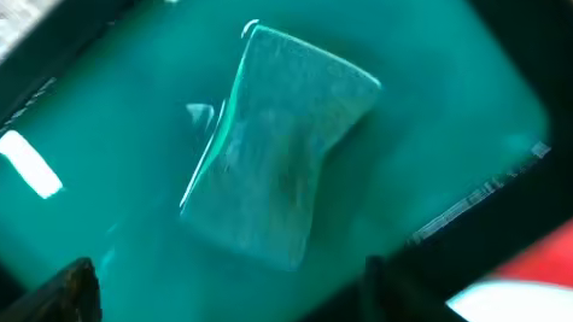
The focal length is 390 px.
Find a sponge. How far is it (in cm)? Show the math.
Location: (280, 152)
Edges: (229, 249), (320, 49)
Size in pixels = √((320 − 229)² + (249 − 49)²) = 220 px
Actual size ≈ 9.1 cm
Depth = focal length × actual size / size in pixels = 390 × 9.1 / 220 = 16.1 cm
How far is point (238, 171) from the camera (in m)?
0.165
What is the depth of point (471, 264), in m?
0.164
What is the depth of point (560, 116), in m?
0.167
